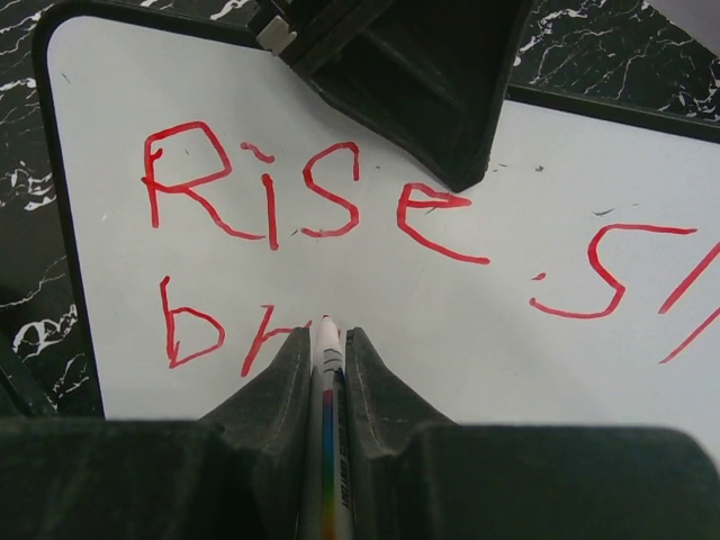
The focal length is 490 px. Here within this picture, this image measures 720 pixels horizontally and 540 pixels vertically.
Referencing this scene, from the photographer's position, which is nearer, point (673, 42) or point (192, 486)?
point (192, 486)

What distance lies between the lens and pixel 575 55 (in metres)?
0.510

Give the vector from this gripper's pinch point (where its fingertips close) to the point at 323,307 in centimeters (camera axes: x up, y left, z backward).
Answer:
(0.1, 0.2, -8.1)

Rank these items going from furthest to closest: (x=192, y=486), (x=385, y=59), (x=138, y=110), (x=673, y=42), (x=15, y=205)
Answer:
(x=673, y=42), (x=15, y=205), (x=138, y=110), (x=385, y=59), (x=192, y=486)

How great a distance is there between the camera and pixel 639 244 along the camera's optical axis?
0.198 meters

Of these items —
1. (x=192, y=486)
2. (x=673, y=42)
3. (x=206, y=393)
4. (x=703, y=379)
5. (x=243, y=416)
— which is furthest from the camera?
(x=673, y=42)

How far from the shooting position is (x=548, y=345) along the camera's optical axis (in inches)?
8.99

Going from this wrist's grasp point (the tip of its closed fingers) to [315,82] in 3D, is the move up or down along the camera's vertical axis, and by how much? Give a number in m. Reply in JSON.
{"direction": "up", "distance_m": 0.074}

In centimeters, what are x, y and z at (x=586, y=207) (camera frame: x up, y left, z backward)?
(2.4, -8.7, -19.1)

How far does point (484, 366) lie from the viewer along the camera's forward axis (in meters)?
0.238

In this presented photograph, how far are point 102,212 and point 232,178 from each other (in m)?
0.065

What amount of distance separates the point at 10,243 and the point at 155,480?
1.496ft

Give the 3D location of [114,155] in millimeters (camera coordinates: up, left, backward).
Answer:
(47, 102, -196)

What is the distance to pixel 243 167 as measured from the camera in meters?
0.195

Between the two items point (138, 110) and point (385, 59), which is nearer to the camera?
point (385, 59)

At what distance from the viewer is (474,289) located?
8.50 inches

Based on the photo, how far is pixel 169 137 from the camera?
0.190 m

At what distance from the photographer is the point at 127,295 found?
23.6 cm

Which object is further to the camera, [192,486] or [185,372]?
[185,372]

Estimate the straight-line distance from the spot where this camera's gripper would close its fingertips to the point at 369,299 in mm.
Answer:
78

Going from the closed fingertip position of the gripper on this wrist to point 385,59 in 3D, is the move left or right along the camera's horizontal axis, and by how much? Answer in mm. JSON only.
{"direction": "right", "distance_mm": 23}

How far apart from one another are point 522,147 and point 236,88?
107 mm

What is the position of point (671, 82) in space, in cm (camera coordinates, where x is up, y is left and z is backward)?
(19.1, -31.6, -51.0)

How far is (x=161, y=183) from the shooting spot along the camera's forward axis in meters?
0.202

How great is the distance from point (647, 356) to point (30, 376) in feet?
1.336

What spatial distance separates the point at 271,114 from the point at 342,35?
0.065 metres

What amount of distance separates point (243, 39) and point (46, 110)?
8.9cm
